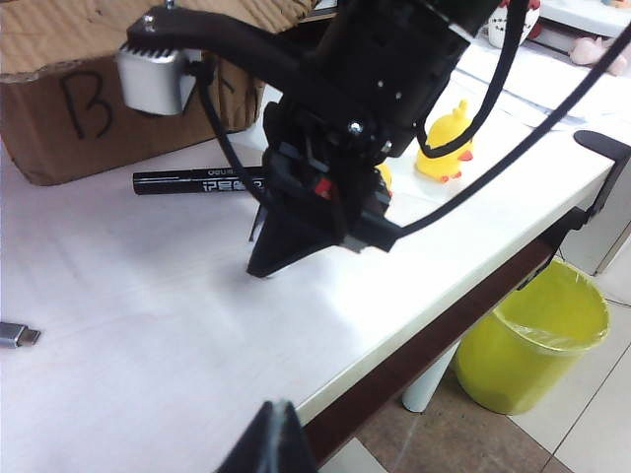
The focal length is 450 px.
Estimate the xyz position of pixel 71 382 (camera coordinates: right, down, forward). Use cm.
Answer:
(-11.6, 6.7, 20.6)

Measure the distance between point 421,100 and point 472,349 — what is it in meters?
0.843

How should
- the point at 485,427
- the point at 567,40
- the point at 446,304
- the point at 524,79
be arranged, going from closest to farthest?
1. the point at 446,304
2. the point at 524,79
3. the point at 567,40
4. the point at 485,427

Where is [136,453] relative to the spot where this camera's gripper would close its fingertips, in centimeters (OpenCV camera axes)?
(-6.8, 5.1, 9.1)

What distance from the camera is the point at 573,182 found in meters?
0.379

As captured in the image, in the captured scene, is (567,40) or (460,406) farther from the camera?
(460,406)

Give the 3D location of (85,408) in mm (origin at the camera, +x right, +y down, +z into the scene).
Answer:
(-105, 75, 198)

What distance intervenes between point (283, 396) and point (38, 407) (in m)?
0.107

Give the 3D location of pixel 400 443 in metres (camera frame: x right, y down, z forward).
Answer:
(0.153, 0.410, 0.893)

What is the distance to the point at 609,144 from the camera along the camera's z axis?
1.411ft

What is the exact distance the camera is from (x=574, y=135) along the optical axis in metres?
0.443

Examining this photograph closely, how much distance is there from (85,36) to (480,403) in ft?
3.262

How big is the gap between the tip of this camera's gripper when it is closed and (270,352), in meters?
0.136

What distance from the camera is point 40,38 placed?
20.5cm

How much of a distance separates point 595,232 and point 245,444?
1395 millimetres

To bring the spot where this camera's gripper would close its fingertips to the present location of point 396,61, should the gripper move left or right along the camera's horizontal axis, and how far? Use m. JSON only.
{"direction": "right", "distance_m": 0.038}

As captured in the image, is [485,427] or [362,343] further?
[485,427]

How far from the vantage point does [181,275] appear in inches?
10.28

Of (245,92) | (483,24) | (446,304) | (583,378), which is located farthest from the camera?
(583,378)

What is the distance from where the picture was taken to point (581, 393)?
102.0cm

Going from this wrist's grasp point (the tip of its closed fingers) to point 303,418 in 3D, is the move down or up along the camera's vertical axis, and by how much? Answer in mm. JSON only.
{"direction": "down", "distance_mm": 49}

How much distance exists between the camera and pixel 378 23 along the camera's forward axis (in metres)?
0.174

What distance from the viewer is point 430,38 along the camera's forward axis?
0.174 meters

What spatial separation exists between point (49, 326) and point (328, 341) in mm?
142

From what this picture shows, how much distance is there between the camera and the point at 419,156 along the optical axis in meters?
0.364

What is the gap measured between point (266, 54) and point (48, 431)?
0.182 m

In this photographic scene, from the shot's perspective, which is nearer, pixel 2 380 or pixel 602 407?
pixel 2 380
